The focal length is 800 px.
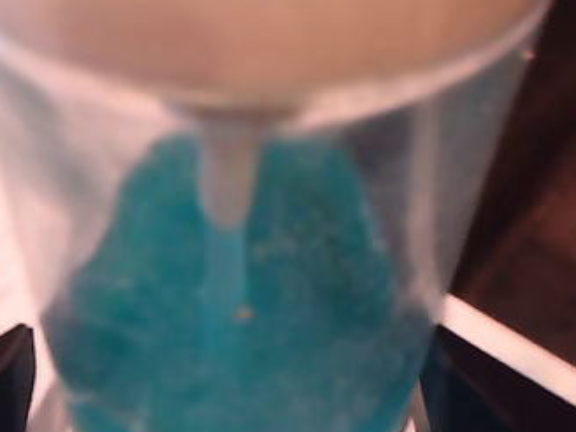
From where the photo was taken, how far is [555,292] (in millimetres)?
452

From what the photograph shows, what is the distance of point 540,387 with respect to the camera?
4.37 inches

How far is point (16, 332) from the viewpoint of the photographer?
122 mm

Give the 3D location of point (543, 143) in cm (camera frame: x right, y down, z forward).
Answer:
(14.3, -4.1, 46.4)

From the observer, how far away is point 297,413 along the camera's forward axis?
10.6cm

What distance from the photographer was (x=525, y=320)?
0.440 m

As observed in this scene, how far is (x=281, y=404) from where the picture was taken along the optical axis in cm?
10.4

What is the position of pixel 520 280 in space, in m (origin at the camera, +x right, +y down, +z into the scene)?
(0.127, 0.035, 0.456)

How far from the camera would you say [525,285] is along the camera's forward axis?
0.454 m

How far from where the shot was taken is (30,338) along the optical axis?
0.124 meters

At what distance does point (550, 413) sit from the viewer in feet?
0.340

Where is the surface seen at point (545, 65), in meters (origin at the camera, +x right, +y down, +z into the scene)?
(0.125, -0.074, 0.403)
